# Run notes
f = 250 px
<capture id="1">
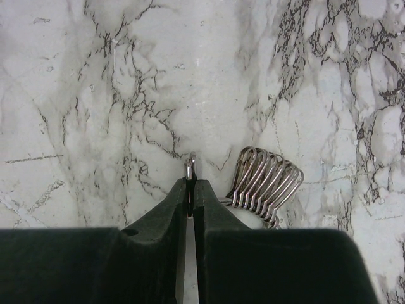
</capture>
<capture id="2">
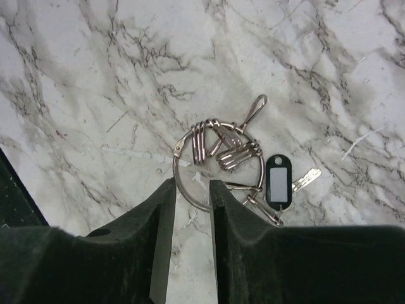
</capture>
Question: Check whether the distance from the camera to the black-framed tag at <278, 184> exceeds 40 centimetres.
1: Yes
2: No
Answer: 2: No

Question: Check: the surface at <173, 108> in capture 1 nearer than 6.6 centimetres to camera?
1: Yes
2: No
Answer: 2: No

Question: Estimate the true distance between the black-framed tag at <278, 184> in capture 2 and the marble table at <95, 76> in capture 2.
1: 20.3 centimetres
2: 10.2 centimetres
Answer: 1: 20.3 centimetres

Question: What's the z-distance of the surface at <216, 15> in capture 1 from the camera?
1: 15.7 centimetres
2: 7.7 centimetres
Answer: 1: 15.7 centimetres

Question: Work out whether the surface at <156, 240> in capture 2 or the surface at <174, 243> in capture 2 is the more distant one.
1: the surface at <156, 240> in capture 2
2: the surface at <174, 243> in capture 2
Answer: 2: the surface at <174, 243> in capture 2

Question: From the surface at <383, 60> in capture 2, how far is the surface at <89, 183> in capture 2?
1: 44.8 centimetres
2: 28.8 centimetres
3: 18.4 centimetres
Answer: 2: 28.8 centimetres

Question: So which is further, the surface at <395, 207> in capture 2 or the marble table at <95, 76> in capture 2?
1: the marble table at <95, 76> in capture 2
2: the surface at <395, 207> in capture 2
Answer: 1: the marble table at <95, 76> in capture 2

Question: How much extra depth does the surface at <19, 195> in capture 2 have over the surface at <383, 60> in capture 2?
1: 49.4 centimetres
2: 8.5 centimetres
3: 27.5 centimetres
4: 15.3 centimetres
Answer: 2: 8.5 centimetres

